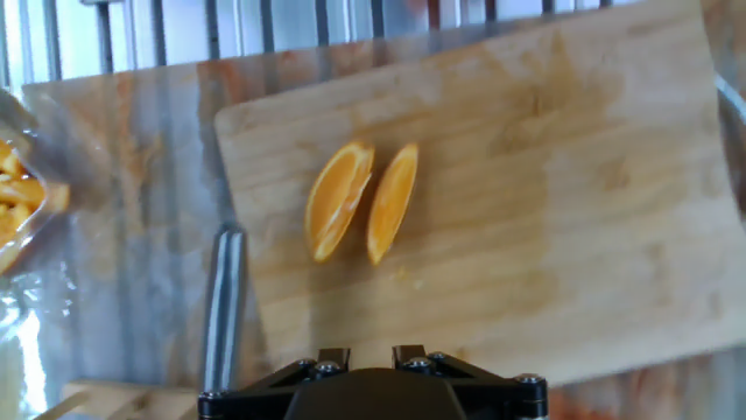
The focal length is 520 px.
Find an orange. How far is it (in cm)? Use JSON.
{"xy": [343, 179], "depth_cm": 33.9}
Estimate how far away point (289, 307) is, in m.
0.37
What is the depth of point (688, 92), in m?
0.35
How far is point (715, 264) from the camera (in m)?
0.35
